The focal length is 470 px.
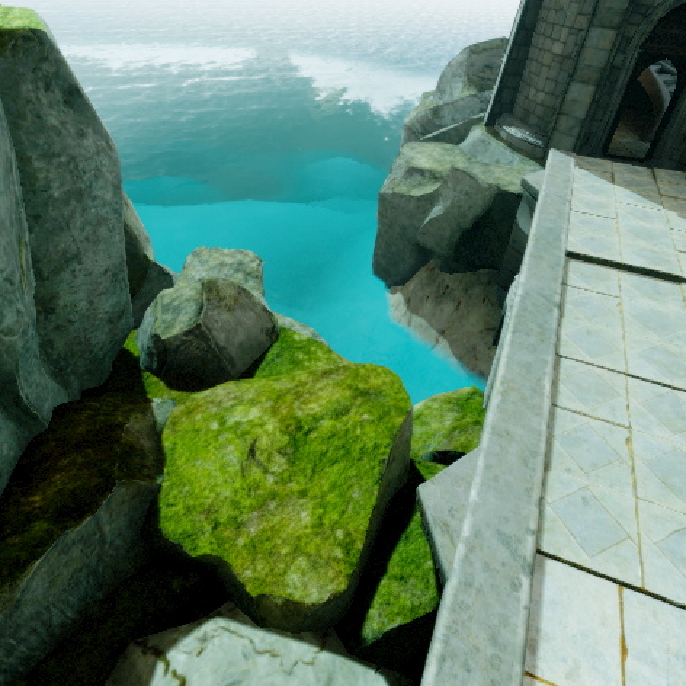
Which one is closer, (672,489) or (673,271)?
(672,489)

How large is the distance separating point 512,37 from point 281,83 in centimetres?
6945

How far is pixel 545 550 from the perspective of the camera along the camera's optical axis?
434 cm

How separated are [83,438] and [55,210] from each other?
2527 mm

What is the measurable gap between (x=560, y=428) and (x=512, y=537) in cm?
182

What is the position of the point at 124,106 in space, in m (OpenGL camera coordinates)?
(-28.18, 30.53, -60.61)

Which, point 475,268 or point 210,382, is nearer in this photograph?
point 210,382

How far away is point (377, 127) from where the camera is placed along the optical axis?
6218cm

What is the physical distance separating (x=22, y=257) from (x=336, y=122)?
61277 millimetres

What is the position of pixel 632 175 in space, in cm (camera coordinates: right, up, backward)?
(753, 436, -1187)

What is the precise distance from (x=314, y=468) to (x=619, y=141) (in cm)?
1467

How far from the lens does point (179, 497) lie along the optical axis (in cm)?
475

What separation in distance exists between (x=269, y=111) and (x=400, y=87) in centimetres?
2580

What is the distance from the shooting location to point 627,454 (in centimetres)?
526

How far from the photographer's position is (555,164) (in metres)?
11.8

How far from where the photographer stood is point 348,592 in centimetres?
465

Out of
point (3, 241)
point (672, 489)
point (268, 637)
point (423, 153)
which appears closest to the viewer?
point (3, 241)

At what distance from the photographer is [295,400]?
5.77 metres

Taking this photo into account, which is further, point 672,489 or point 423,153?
point 423,153

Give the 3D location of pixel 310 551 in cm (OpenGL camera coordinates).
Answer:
(-33, -212, -475)

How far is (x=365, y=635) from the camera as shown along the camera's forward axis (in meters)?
4.54

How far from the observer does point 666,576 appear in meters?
4.19

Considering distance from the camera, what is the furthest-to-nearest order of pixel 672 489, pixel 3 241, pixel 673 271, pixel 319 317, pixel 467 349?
pixel 319 317 → pixel 467 349 → pixel 673 271 → pixel 672 489 → pixel 3 241
